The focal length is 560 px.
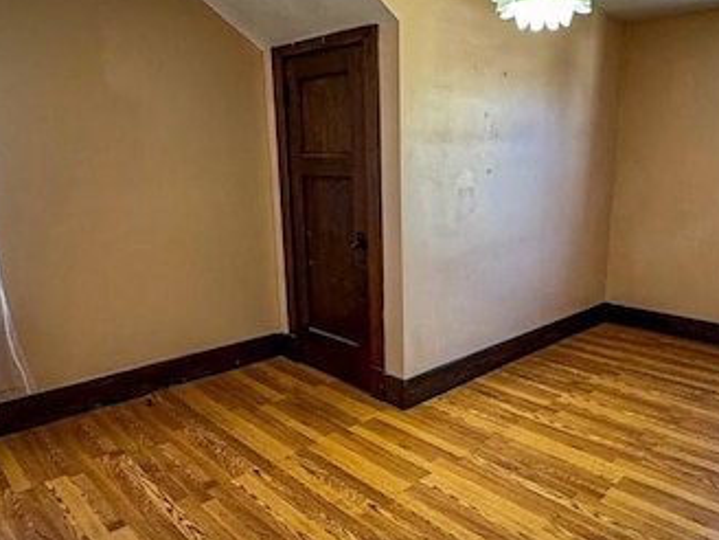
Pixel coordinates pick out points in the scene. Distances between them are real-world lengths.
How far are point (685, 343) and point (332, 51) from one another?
3.18m

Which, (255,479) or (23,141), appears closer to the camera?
(255,479)

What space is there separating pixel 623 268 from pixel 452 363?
2.01 metres

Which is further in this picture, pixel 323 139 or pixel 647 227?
pixel 647 227

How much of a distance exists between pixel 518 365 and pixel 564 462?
117cm

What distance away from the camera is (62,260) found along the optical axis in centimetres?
309

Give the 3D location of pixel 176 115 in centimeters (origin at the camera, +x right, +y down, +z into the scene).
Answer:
(-99, -86, 338)

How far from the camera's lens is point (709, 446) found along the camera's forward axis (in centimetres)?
245

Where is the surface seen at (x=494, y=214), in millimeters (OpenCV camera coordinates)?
(854, -336, 3369)

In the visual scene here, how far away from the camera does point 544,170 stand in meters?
3.66

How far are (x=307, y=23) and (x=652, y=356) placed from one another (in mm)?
3033

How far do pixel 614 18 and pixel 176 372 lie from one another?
3869 millimetres

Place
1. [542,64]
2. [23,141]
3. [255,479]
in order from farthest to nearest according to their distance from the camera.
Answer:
[542,64] → [23,141] → [255,479]

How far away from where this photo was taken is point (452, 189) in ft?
10.2

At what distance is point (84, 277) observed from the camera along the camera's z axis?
3168 mm

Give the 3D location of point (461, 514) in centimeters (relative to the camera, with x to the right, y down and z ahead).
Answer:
(42, 97, 212)

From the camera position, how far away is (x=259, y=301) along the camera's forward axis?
3863mm

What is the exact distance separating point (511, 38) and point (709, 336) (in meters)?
2.58

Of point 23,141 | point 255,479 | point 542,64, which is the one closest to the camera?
point 255,479

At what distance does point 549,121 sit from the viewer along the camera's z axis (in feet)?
11.9

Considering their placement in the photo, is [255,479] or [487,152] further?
[487,152]

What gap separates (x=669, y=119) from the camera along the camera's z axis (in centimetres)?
391

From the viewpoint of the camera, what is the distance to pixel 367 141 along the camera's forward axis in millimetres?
2994
